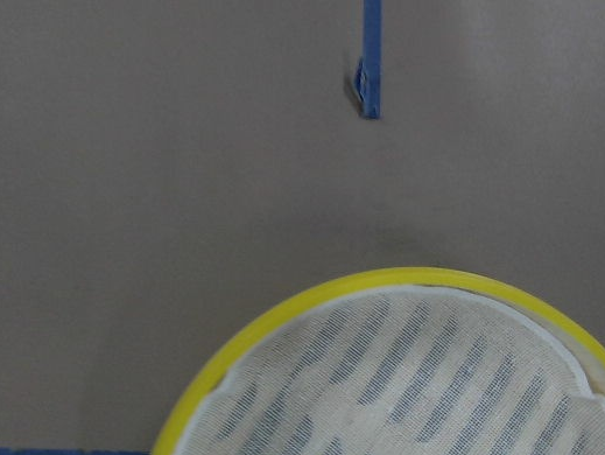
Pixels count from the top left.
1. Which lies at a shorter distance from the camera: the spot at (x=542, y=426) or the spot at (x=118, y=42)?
spot at (x=542, y=426)
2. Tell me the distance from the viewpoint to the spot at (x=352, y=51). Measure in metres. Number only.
0.296
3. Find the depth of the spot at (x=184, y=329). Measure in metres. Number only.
0.268
